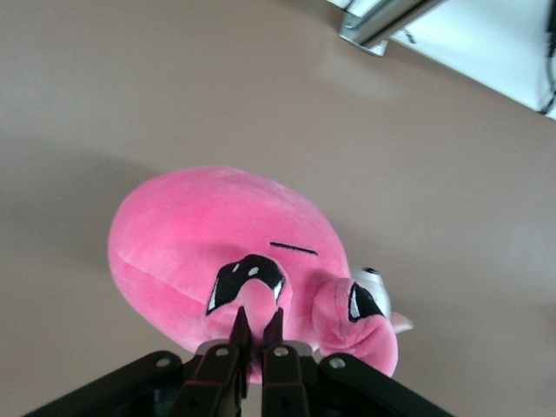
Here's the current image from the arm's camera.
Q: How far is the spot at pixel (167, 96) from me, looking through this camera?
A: Its depth is about 48.5 cm.
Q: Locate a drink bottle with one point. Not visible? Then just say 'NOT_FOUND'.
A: NOT_FOUND
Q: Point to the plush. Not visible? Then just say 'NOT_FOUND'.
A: (218, 235)
